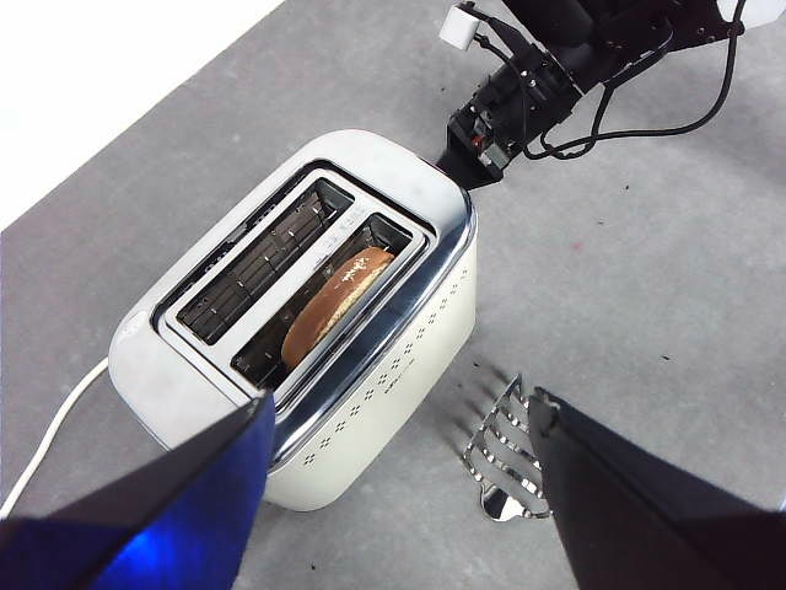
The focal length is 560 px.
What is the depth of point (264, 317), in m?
0.356
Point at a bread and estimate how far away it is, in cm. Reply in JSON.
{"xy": [338, 296], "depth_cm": 35.9}
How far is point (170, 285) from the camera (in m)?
0.373
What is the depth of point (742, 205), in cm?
54.8
